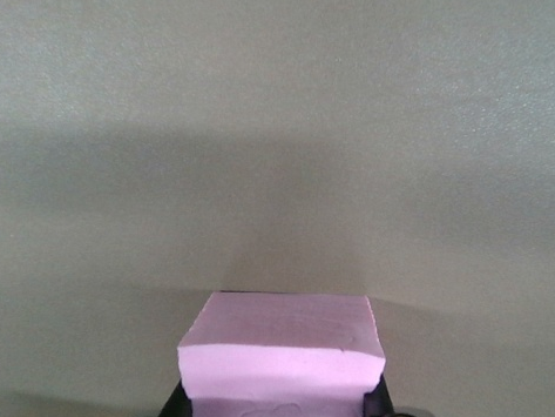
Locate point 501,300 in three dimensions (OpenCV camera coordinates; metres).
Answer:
(0.091, 0.037, 0.176)

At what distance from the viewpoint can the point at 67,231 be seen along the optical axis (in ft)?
0.64

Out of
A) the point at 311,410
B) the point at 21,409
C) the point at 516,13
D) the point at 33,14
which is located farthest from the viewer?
the point at 21,409

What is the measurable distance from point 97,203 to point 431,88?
139 millimetres

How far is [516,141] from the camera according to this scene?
0.543 ft

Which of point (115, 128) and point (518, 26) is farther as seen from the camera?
point (115, 128)

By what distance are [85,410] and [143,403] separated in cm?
2.8

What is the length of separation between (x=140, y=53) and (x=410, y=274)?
136 mm

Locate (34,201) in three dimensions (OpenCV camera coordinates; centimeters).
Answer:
(-9.9, -0.3, 19.3)

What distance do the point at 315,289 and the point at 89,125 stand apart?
0.11m

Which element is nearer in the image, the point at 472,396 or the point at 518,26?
the point at 518,26

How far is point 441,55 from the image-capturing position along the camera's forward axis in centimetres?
16.4

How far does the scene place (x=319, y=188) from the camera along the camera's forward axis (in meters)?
0.18

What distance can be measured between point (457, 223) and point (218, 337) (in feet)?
0.33

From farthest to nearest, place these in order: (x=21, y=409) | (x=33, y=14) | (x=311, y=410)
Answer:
(x=21, y=409) → (x=33, y=14) → (x=311, y=410)

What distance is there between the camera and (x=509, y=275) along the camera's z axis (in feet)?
0.57

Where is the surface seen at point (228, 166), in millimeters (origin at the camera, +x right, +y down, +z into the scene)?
(-19, -17, 181)

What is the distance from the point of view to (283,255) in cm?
18.4

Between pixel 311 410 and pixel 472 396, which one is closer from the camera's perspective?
pixel 311 410

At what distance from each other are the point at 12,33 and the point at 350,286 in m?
0.16

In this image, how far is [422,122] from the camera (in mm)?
169

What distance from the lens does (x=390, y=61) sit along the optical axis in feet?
0.55

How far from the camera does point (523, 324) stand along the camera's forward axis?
0.18 m
